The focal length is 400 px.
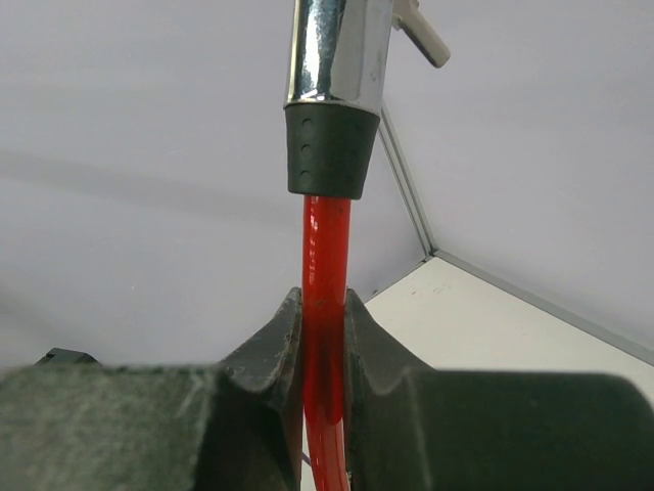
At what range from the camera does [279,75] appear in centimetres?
81.2

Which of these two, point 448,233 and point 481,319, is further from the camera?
point 448,233

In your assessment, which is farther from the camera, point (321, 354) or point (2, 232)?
point (2, 232)

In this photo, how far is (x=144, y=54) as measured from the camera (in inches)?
28.15

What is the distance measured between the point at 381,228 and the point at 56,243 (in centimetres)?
71.1

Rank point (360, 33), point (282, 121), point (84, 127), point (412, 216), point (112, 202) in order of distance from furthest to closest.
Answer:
point (412, 216)
point (282, 121)
point (112, 202)
point (84, 127)
point (360, 33)

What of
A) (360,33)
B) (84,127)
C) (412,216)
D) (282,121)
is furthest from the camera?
(412,216)

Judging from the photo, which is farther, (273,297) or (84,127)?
(273,297)

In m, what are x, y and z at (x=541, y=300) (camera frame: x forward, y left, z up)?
(0.754, -0.405, -0.099)

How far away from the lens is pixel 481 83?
0.605m

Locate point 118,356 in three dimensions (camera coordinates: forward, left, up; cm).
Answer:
(86.9, 46.4, -23.8)

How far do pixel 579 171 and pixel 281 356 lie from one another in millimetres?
587

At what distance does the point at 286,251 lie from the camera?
94.2 centimetres

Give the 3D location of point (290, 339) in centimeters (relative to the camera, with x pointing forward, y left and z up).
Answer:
(9.4, 0.9, -2.1)

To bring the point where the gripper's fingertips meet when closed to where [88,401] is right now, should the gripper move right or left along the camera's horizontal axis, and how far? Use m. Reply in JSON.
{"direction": "left", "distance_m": 0.018}

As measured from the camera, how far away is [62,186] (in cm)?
73.4

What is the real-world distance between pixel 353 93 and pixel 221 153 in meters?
0.776

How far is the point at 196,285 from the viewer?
2.908 ft

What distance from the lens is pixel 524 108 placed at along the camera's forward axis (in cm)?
56.2

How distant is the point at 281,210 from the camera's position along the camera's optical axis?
2.968 ft

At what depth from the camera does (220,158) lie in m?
0.820

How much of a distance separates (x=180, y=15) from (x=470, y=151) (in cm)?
58.2

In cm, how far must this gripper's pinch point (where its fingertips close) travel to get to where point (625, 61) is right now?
46.4

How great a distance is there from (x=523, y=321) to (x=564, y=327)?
0.067 metres

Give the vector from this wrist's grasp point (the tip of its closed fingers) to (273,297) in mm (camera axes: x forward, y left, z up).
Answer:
(817, 133, -101)

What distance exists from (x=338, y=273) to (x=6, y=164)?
0.831 m

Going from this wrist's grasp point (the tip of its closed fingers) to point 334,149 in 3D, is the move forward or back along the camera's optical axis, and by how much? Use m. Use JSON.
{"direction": "back", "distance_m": 0.054}
